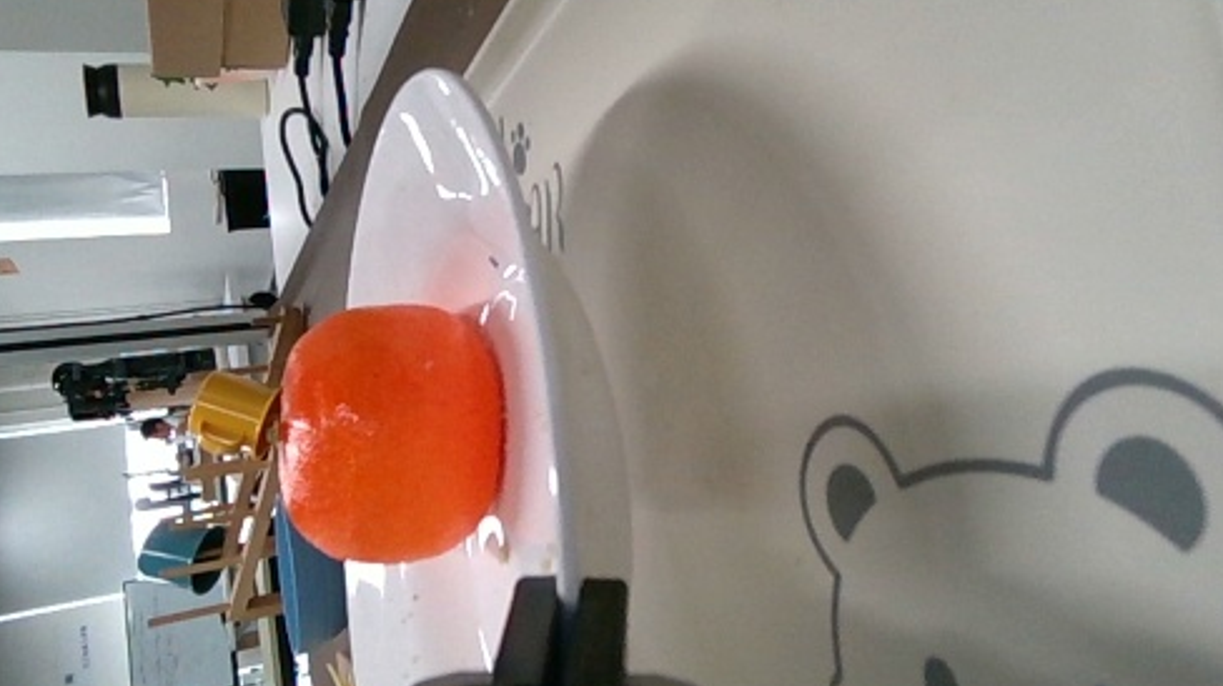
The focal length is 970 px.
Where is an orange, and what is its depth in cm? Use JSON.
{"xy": [392, 439], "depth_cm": 23.8}
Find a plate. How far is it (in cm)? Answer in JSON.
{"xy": [447, 239], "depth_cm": 27.5}
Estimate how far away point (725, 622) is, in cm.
24.7
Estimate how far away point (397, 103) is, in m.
0.26
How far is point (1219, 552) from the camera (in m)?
0.13
